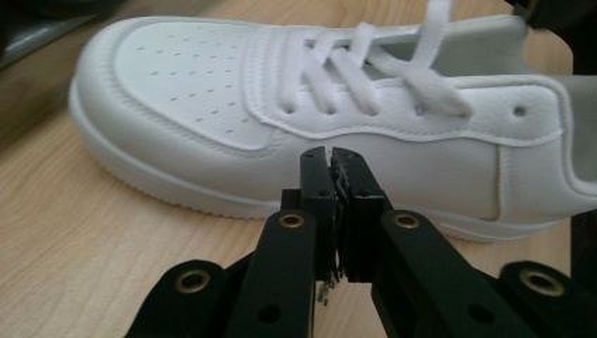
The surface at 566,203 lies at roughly 14 cm from the camera.
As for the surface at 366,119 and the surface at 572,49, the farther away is the surface at 572,49.
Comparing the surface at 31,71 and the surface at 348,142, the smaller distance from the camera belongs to the surface at 348,142.
